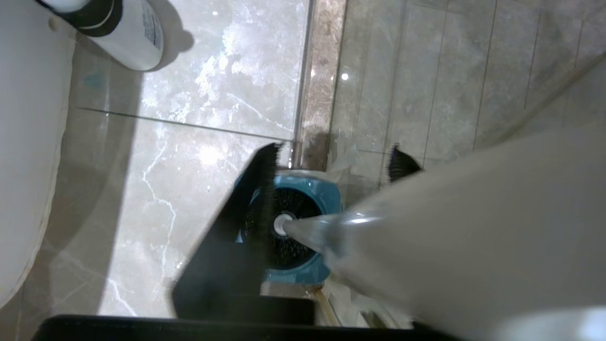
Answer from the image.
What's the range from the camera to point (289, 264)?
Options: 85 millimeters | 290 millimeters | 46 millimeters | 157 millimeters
290 millimeters

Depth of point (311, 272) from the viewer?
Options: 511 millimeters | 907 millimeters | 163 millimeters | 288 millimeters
288 millimeters

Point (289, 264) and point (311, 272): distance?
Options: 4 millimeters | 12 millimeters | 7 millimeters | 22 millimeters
22 millimeters

